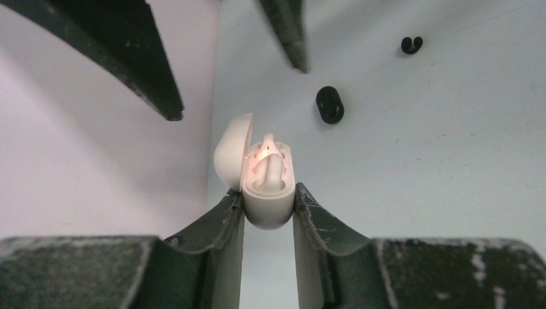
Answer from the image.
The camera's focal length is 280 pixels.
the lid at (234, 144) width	1.6 centimeters.
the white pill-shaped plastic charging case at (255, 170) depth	12.7 centimeters.
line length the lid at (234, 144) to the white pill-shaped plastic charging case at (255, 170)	1.6 centimeters.
